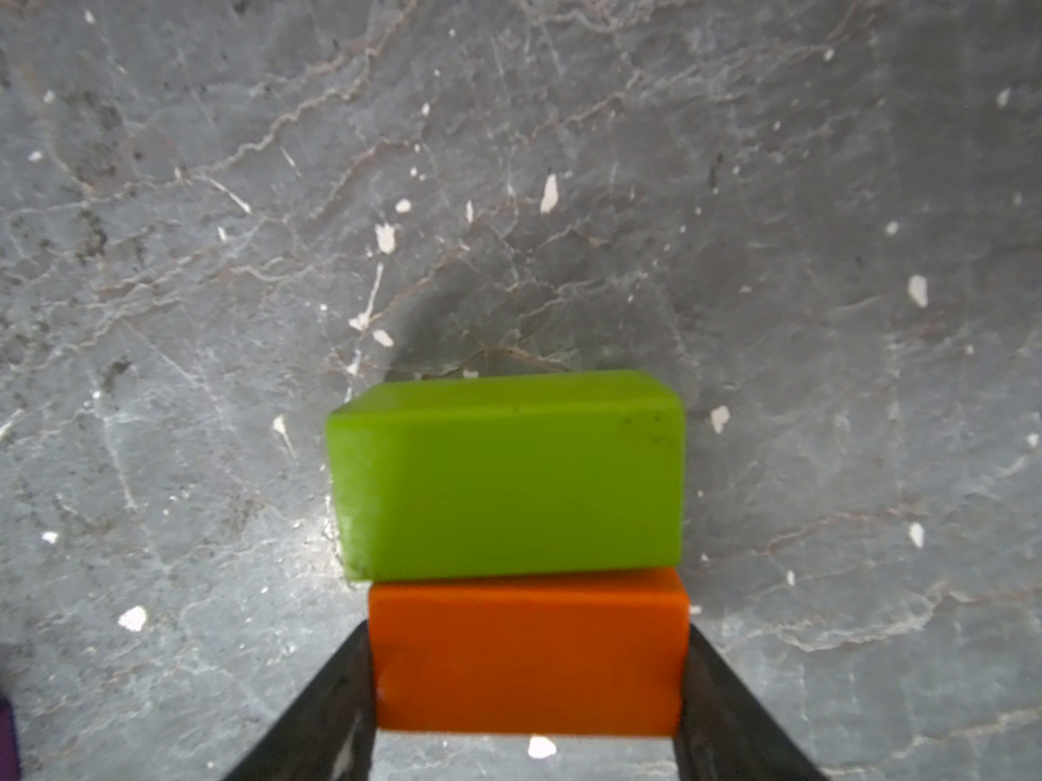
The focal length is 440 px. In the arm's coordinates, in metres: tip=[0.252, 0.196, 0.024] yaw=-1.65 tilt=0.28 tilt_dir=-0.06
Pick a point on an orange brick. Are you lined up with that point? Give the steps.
Orange brick: pixel (555, 655)
Going straight down, the gripper lands at: (537, 640)
Gap right in the image ~ 0.002 m
Gap up in the image ~ 0.008 m (as if seen from straight overhead; perspective puts the point's pixel below the landing spot)
Image right, in the arm's axes = (cos(yaw), sin(yaw)) = (cos(-1.65), sin(-1.65)) = (-0.079, -0.997)
Image up, in the arm's axes = (-sin(yaw), cos(yaw)) = (0.997, -0.079)
Move = gap right * image right + gap up * image up = 0.002 * (-0.079, -0.997) + 0.008 * (0.997, -0.079) = (0.008, -0.003) m
Goal = tip + move = (0.252, 0.196) + (0.008, -0.003) = (0.260, 0.193) m
Length of the move = sqrt(0.008**2 + (-0.003)**2) = 0.009 m
Lined up (within 0.02 m)? 0.009 < 0.02, so yes
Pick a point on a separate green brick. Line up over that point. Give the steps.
Separate green brick: pixel (494, 476)
Going straight down, the gripper lands at: (537, 640)
Gap right in the image ~ -0.008 m
Gap up in the image ~ 0.039 m
Image right, in the arm's axes = (cos(yaw), sin(yaw)) = (cos(-1.65), sin(-1.65)) = (-0.079, -0.997)
Image up, in the arm's axes = (-sin(yaw), cos(yaw)) = (0.997, -0.079)
Move = gap right * image right + gap up * image up = -0.008 * (-0.079, -0.997) + 0.039 * (0.997, -0.079) = (0.040, 0.005) m
Goal = tip + move = (0.252, 0.196) + (0.040, 0.005) = (0.292, 0.201) m
Length of the move = sqrt(0.040**2 + 0.005**2) = 0.040 m
Lined up to begin with (within 0.02 m)? 0.040 >= 0.02, so no
